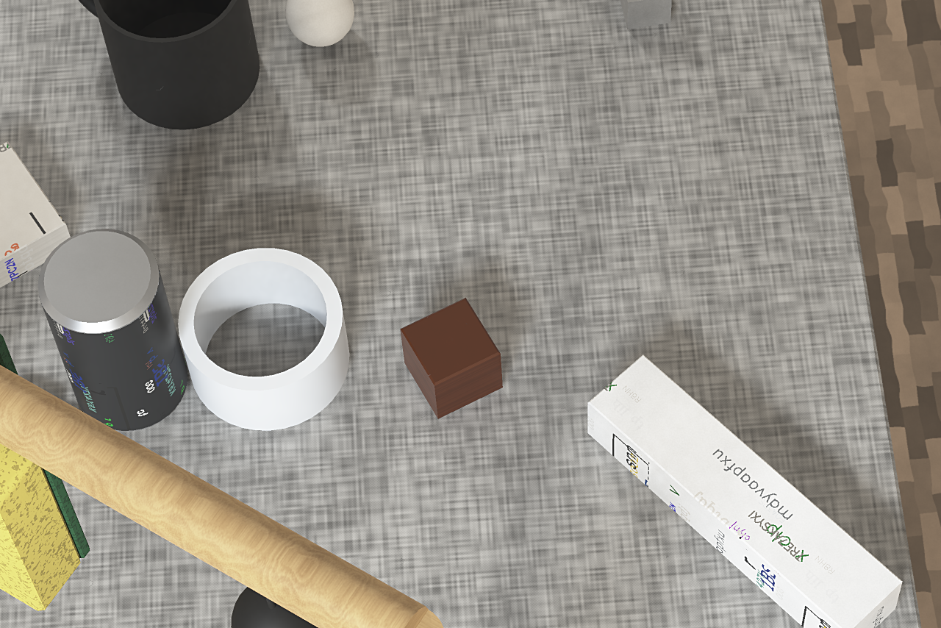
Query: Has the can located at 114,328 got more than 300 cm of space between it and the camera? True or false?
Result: false
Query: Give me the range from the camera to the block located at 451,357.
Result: ~144 cm
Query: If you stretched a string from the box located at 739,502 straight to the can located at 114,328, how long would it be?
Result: ~35 cm
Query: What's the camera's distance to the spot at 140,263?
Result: ~138 cm
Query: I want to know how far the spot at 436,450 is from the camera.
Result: ~146 cm
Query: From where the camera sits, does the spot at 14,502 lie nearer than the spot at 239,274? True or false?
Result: true
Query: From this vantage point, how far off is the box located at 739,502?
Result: ~139 cm
